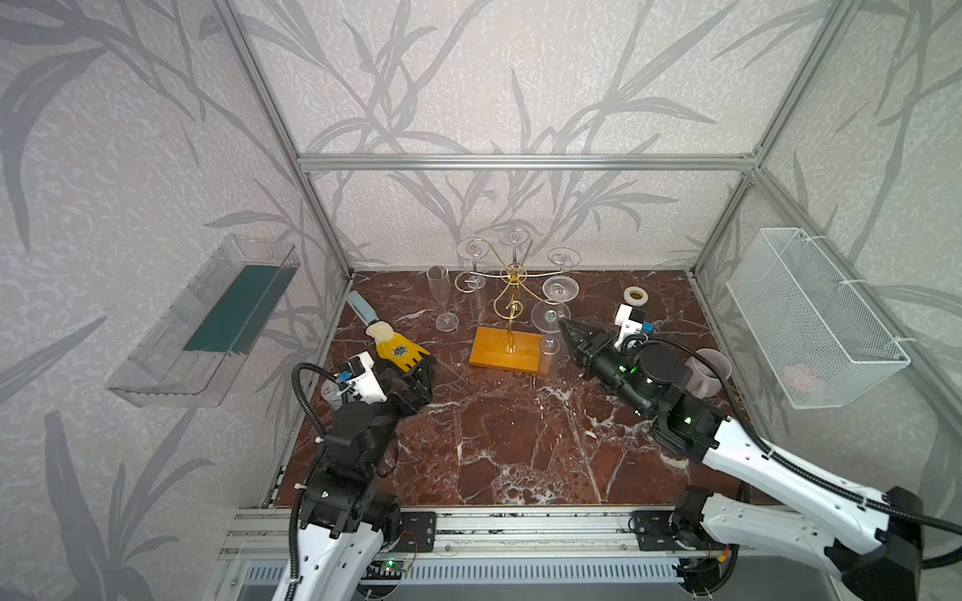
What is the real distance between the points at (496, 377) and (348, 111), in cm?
75.1
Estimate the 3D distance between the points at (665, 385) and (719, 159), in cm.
75.8
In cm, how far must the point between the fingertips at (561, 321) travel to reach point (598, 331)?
7.5
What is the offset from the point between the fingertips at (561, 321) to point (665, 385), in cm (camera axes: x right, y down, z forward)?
11.3, 7.6, -17.2
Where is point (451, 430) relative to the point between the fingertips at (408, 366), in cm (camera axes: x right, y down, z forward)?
6.2, 18.4, 16.3
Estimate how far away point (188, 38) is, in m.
0.66
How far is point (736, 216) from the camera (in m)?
1.08
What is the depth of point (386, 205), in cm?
109.2
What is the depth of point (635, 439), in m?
0.88
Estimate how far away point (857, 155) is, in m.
0.72
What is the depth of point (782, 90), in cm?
85.4
